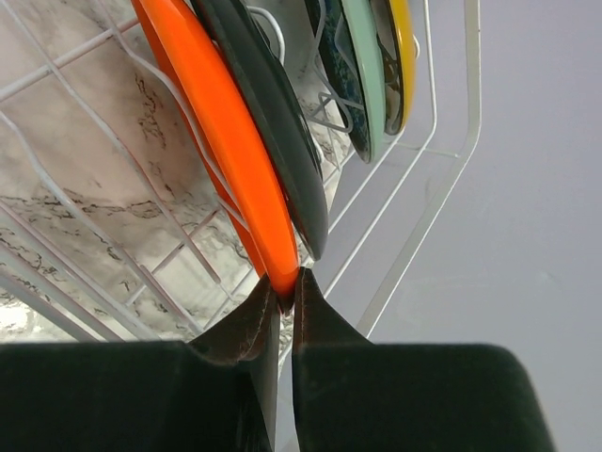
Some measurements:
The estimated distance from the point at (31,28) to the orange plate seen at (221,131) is 0.123m.
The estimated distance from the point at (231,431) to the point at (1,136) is 0.178m.
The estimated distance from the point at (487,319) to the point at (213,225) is 0.244m.
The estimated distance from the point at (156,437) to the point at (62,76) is 0.199m.
